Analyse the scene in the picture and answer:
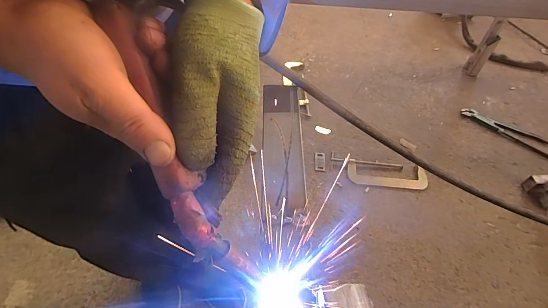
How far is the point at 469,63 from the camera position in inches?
71.07

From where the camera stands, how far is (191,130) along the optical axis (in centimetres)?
20.6

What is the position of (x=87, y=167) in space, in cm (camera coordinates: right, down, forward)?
(-26.3, 1.9, 45.3)

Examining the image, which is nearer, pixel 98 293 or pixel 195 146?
pixel 195 146

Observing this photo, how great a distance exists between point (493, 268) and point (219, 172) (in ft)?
4.26

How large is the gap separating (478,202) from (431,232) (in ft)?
0.87

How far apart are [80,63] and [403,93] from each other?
1692 mm

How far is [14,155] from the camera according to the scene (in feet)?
1.28

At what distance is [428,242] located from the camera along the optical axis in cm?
114.7

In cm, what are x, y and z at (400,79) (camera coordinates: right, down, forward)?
(69.4, -41.3, 170.9)

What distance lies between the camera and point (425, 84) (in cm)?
175.1

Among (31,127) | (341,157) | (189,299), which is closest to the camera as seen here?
(31,127)

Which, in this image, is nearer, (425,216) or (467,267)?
(467,267)

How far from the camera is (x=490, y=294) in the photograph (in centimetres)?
106.1

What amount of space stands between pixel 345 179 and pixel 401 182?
0.764 feet

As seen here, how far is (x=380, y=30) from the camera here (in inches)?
81.31

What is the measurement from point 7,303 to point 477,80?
91.80 inches

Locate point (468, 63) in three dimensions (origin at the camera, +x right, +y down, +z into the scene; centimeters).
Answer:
(114.1, -53.3, 181.2)

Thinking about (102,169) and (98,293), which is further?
(98,293)

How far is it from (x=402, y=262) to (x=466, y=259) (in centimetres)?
24.1

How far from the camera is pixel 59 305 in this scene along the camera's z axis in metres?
0.96

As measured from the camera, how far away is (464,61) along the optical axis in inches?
72.52

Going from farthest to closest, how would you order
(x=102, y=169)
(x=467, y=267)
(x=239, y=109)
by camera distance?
(x=467, y=267), (x=102, y=169), (x=239, y=109)
